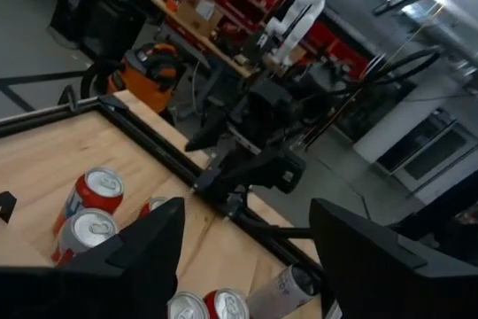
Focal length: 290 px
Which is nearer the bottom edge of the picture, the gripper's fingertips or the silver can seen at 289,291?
the silver can seen at 289,291
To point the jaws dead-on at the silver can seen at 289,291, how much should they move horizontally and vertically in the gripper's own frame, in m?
0.088 right, 0.273 down
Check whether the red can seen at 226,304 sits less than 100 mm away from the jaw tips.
nope
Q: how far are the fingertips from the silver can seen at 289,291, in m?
0.375
